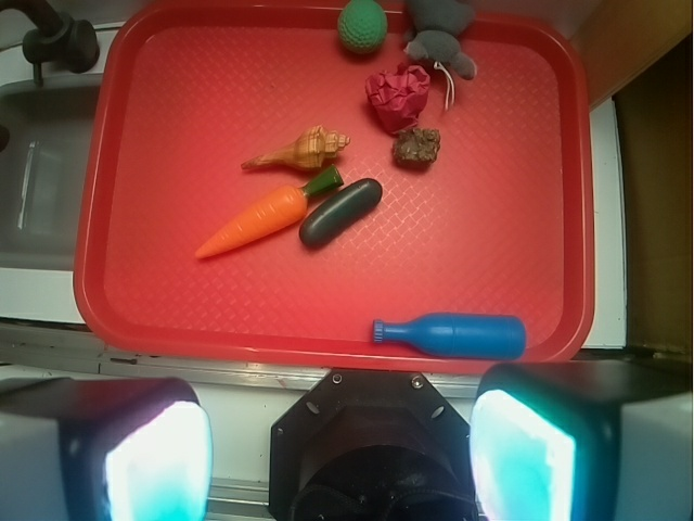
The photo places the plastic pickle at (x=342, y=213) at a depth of 26.9 cm.
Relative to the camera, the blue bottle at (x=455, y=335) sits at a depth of 25.5 cm.
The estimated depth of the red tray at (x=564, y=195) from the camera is 28.6 cm.
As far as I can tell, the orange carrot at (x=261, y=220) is 26.6 cm from the camera.
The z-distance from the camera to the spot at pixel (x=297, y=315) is 28.1 cm.
